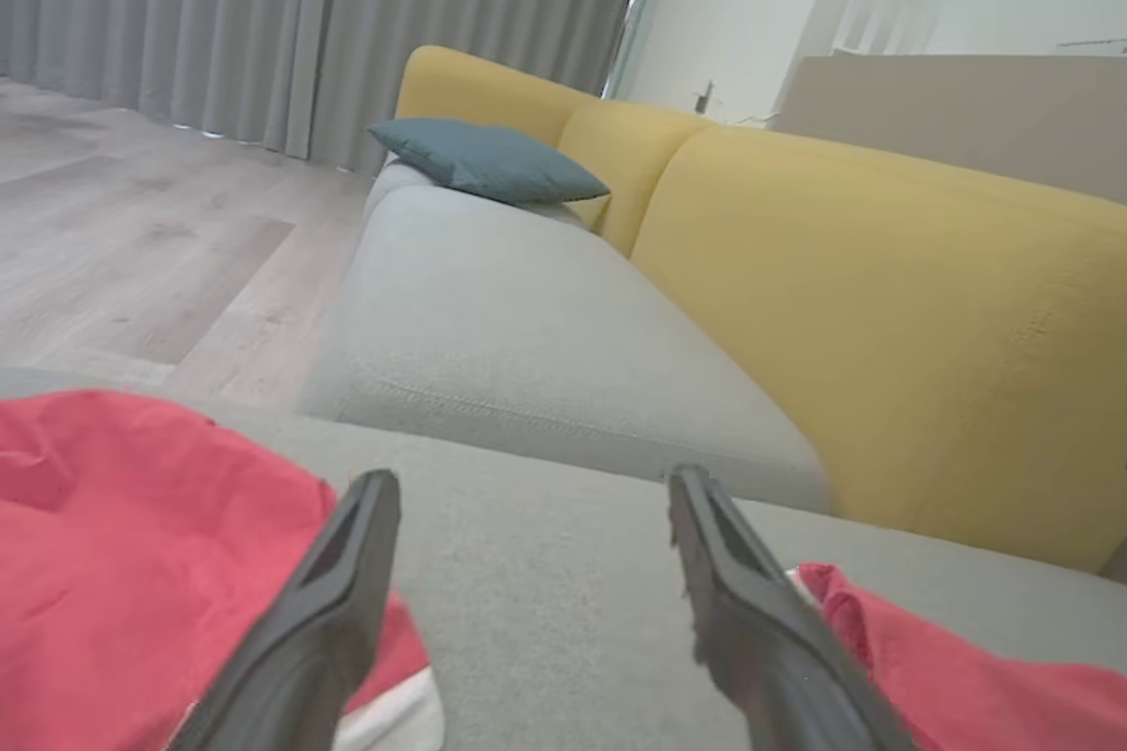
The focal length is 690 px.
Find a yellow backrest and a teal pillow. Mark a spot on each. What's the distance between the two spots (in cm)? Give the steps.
Yellow backrest: at (988, 331), depth ≈ 65.4 cm
Teal pillow: at (488, 162), depth ≈ 163.9 cm
Difference across the image ≈ 76.5 cm
Depth difference = 163.9 - 65.4 = 98.5 cm
Straight-line distance = √(difference across the image² + depth difference²) = √(76.5² + 98.5²) = 124.7 cm
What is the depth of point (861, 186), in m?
0.908
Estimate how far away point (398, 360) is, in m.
0.648
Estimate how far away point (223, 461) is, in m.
0.294
